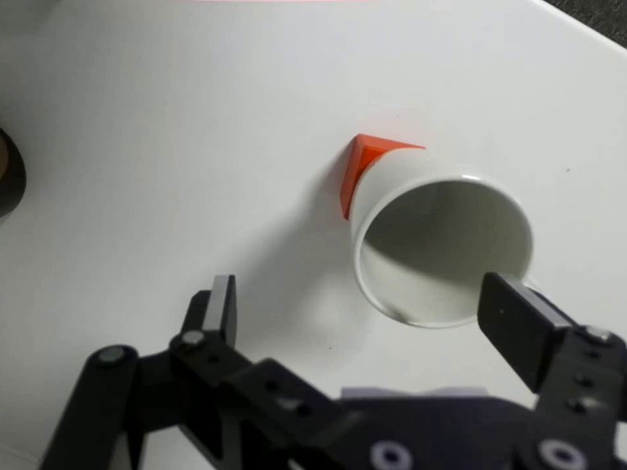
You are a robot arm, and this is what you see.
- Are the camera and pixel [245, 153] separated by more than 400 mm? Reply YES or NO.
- NO
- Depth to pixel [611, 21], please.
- 1138 mm
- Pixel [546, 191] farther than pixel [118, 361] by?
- 239 mm
